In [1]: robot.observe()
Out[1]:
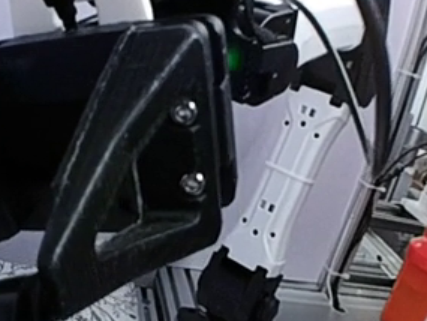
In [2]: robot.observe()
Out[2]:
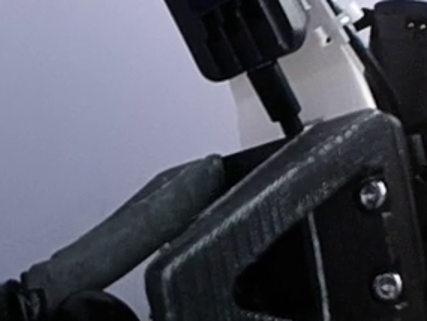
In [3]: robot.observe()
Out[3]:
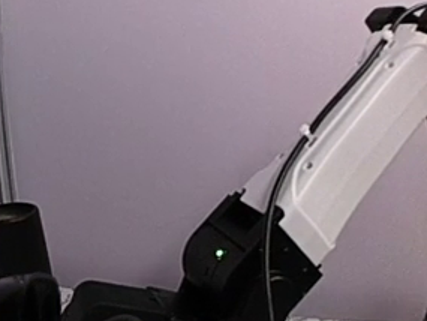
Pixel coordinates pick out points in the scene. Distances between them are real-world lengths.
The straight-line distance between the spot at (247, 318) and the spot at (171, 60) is 21 inches.
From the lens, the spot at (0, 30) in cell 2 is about 25 inches away.
